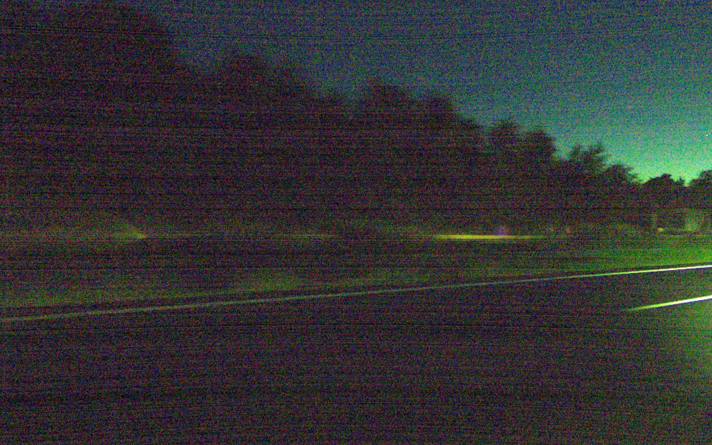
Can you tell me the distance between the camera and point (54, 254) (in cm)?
868

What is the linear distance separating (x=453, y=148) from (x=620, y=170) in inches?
1709

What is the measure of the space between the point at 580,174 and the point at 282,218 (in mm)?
48014

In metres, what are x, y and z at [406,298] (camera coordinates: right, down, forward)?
(1.06, 1.53, 8.75)

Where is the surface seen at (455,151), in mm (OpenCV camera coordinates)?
(10787, -7370, 45187)

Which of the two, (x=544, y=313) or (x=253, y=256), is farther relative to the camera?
(x=253, y=256)

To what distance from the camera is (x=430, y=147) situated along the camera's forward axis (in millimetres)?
42405

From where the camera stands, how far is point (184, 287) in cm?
901

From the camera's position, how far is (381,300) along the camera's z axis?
8378mm

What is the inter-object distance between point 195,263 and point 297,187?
1038 inches

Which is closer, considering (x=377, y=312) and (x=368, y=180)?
(x=377, y=312)

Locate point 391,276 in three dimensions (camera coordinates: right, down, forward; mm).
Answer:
(995, 1483, 11810)

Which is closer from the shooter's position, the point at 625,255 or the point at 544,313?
the point at 544,313

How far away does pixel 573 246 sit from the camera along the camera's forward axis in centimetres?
1946

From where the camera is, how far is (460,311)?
751 centimetres

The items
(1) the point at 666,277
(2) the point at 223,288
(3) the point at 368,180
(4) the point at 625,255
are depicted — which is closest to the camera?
(2) the point at 223,288

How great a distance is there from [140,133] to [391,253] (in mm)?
24888

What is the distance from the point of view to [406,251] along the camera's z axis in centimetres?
1352

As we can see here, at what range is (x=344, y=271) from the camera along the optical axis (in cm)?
1118

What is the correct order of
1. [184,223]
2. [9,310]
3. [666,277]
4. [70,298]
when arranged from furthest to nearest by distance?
[184,223] > [666,277] > [70,298] > [9,310]

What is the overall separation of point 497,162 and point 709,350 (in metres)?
45.9

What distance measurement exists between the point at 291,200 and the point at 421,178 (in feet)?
48.3

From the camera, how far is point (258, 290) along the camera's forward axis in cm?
978
